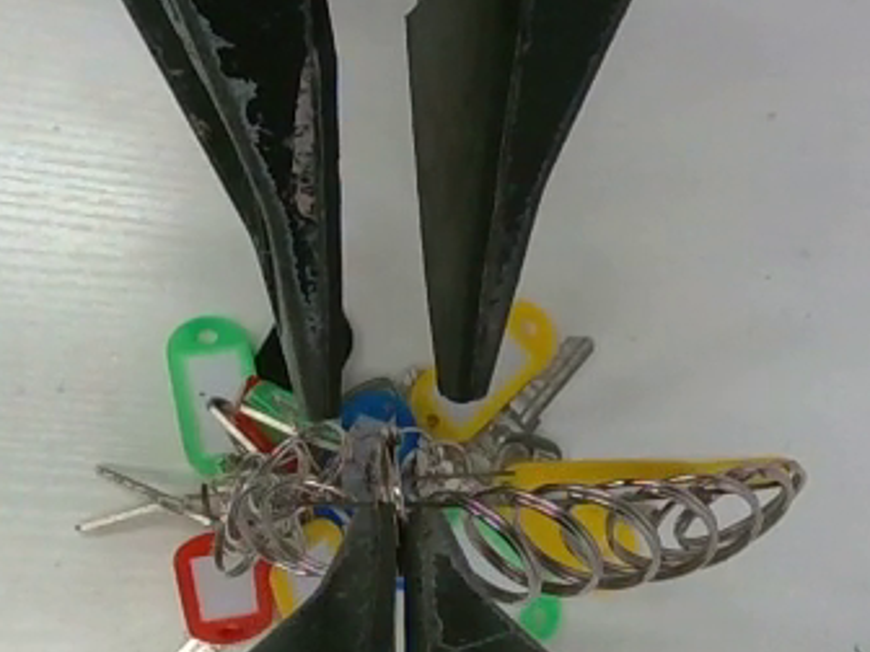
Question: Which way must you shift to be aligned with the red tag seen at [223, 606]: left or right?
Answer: left

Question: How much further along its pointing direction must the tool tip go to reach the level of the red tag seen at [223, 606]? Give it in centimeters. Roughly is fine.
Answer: 5 centimeters

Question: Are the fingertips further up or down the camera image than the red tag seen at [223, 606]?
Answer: up

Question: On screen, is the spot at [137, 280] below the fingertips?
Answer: no

